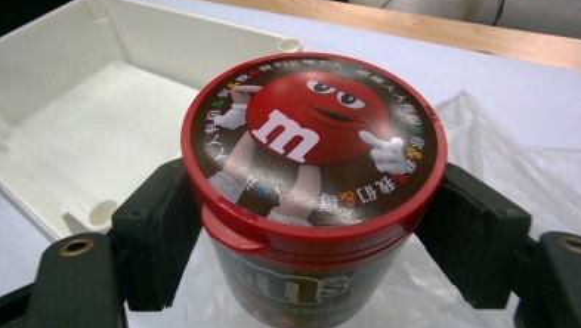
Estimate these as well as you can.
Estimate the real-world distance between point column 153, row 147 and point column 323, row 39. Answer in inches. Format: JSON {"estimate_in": 9.4}
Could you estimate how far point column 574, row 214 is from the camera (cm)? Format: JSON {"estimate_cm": 21.3}
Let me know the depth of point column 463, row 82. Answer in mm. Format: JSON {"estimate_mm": 314}
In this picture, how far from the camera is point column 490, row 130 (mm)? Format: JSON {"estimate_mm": 270}
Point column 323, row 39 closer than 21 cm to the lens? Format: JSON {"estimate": false}
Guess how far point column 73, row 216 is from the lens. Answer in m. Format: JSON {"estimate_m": 0.164}
